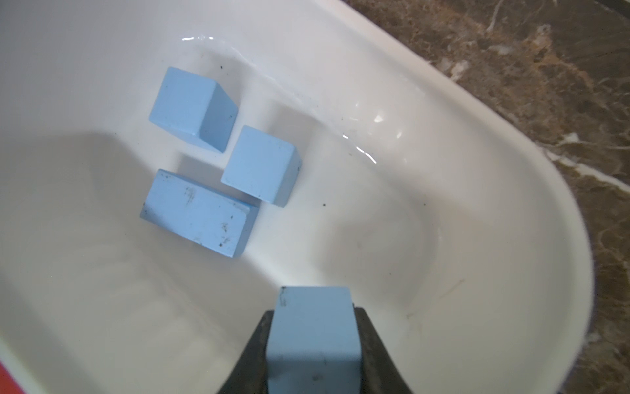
Checking the white plastic tub at column 477, row 163 against the small matte sky-blue cube at column 312, row 334, the one nearer my gripper is the small matte sky-blue cube.
